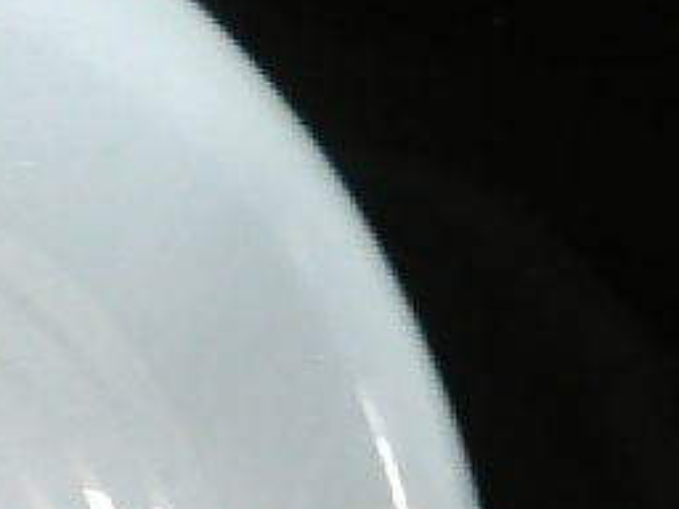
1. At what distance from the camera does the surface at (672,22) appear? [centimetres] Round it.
17 cm.
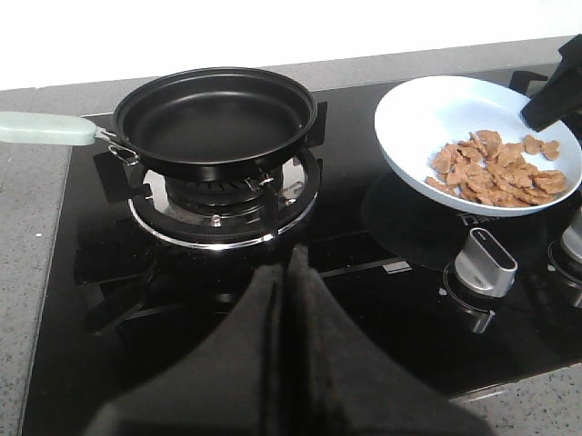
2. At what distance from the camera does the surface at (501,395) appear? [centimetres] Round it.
28 cm.
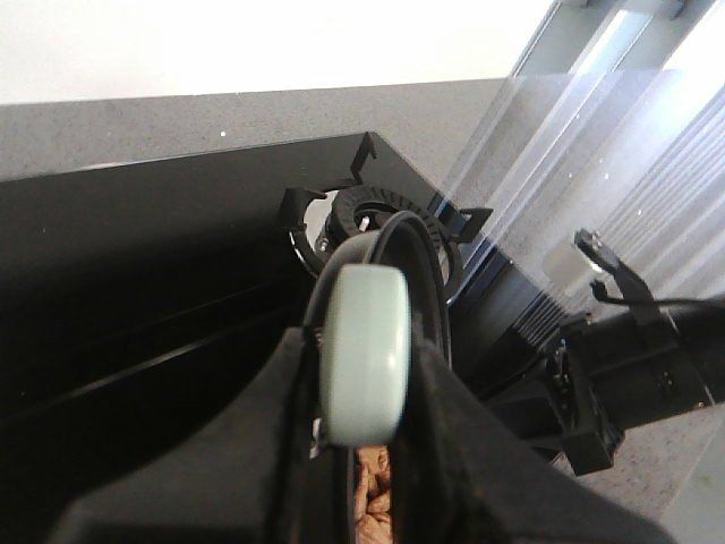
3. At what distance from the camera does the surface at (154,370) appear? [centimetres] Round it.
36 cm.
